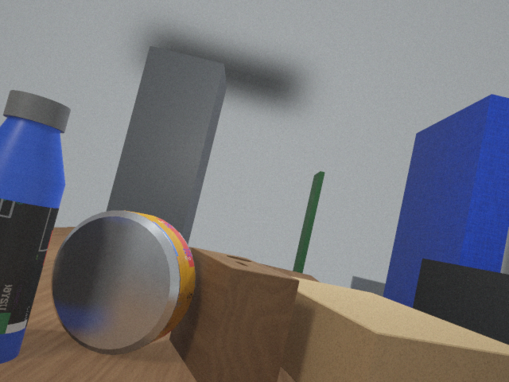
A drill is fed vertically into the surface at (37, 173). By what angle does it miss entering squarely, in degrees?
70
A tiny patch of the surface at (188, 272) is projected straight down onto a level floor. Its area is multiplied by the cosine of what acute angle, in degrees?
69
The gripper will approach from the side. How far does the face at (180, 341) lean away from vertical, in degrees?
0
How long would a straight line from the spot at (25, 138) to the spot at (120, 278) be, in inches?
4
